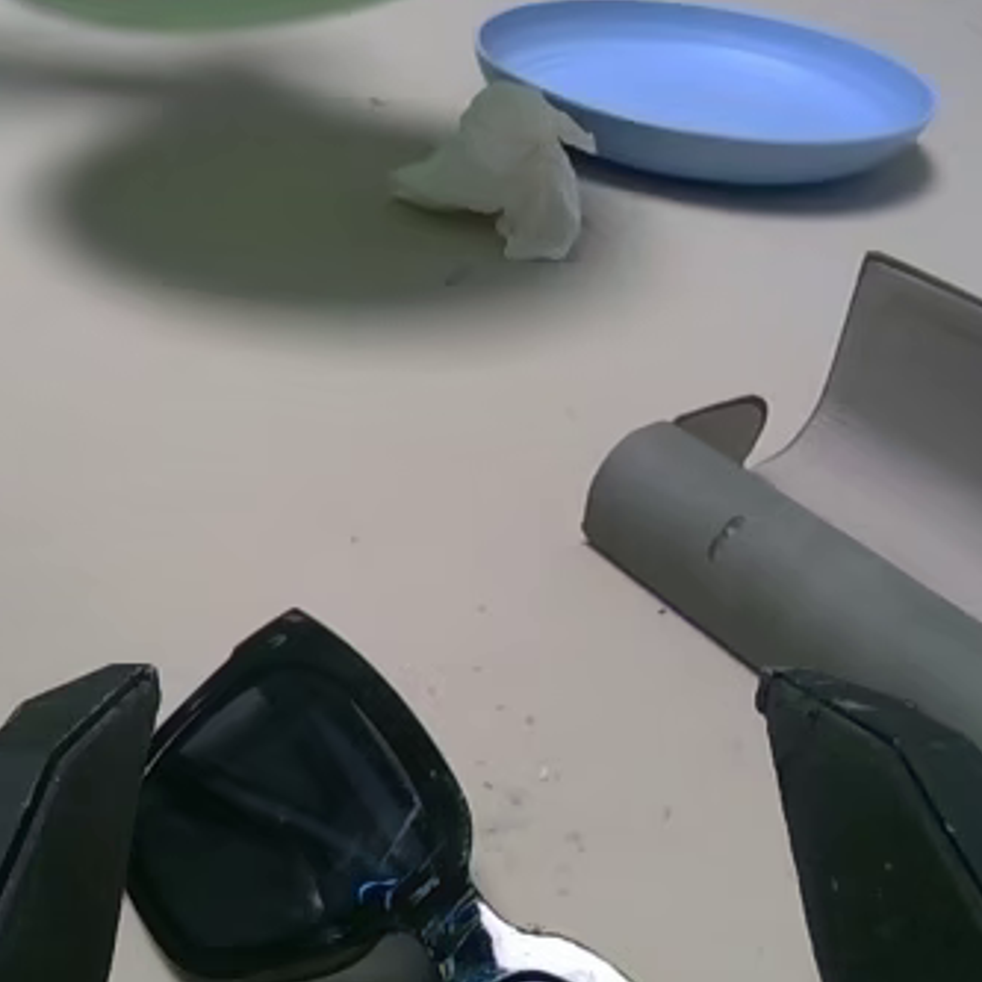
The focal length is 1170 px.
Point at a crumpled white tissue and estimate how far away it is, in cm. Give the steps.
Location: (493, 154)
Opposite edges: (481, 213), (542, 99)
Size in the image = sqrt((542 - 481)^2 + (213 - 99)^2) = 129 px
Physical size: about 4.0 cm
Depth = focal length * physical size / size in the image = 1170 * 4.0 / 129 = 36.3 cm
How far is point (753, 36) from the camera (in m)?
0.543
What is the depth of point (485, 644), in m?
0.234
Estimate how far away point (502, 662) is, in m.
0.231
